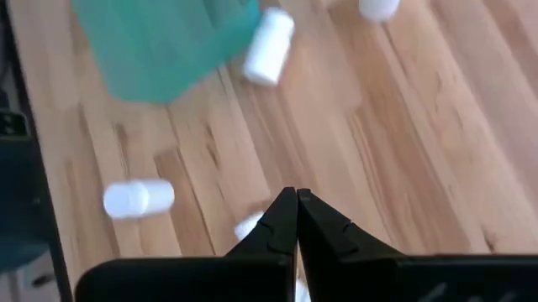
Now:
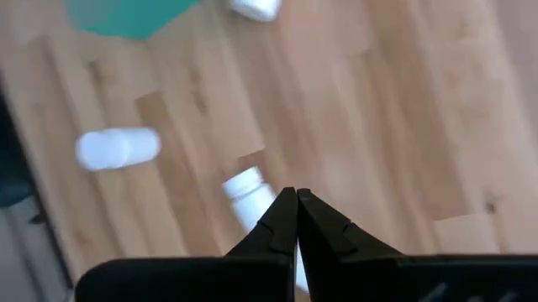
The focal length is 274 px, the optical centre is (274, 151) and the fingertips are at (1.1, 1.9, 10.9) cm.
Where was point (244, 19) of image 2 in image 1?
[252, 86]
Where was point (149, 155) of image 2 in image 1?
[165, 204]
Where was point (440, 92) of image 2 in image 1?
[427, 141]
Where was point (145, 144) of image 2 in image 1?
[161, 195]
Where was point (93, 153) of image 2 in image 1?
[115, 203]
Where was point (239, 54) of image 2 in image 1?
[248, 114]
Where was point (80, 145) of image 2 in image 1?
[104, 197]
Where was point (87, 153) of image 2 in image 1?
[110, 203]
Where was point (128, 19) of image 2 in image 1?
[155, 89]
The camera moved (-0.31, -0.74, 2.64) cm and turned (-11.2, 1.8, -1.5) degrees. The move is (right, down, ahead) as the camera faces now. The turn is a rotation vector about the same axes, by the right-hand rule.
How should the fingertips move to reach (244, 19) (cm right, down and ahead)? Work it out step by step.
Same point in image 1: (252, 86)
Lens distortion: small
Without the rotation = (252, 86) rotated by (11.2, -1.8, 1.5) degrees = (244, 25)
Disparity in y = 25 - 19 = 6 px, too small to triangulate
Depth ~ 27.5 cm
Right of the camera ~ -3.1 cm
Down from the camera ~ -13.4 cm
From the fingertips = (right, down, depth) - fingertips = (-3.1, -13.4, 27.5) - (1.1, 1.9, 10.9) = (-4.2, -15.3, 16.6) cm
Is that point where the fingertips would close? no
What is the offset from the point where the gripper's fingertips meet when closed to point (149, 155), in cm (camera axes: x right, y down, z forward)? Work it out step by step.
Same point in image 1: (165, 204)
Lens distortion: small
Without the rotation = (165, 204) rotated by (11.2, -1.8, 1.5) degrees = (156, 147)
Disparity in y = 147 - 155 = -8 px, too small to triangulate
Depth ~ 29.9 cm
Right of the camera ~ -13.8 cm
Down from the camera ~ 0.4 cm
From the fingertips = (right, down, depth) - fingertips = (-13.8, 0.4, 29.9) - (1.1, 1.9, 10.9) = (-14.9, -1.5, 19.0) cm
Is that point where the fingertips would close? no
